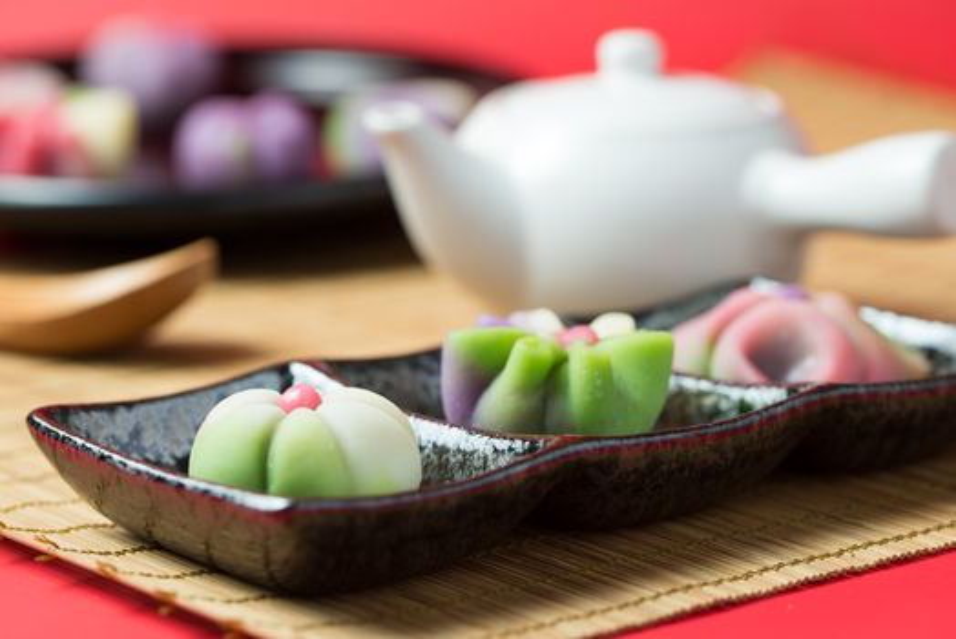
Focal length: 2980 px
Operator: So how much further back is the teapot spout at (451, 201) than the green and white wagashi at (309, 444), then? Round it.
Robot: 17 cm
Operator: So how much further back is pixel (95, 146) than the teapot lid knob at (630, 53), then? Round it.
Robot: 11 cm
Operator: So how much further back is pixel (114, 170) than pixel (617, 145), then? Round it.
Robot: 13 cm
Operator: Tell me the distance from the camera to the teapot lid at (630, 95). Round it.
Robot: 73 cm
Operator: Guess how far pixel (17, 475) is from the lens. Round it.
Robot: 63 cm
Operator: If you stretched a string from the teapot lid at (630, 95) straight to the green and white wagashi at (309, 444), how long would it be? Round it.
Robot: 21 cm
Operator: Determine the distance from the teapot lid knob at (630, 53) to the teapot spout at (451, 201). Round it.
Robot: 6 cm
